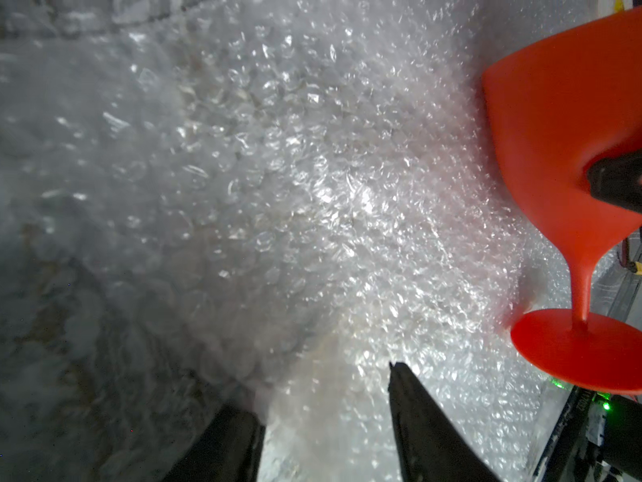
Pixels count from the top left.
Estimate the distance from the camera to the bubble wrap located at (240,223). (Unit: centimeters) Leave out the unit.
10
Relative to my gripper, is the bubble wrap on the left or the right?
left
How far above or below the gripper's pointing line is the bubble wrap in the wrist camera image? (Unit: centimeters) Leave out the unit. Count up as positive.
5
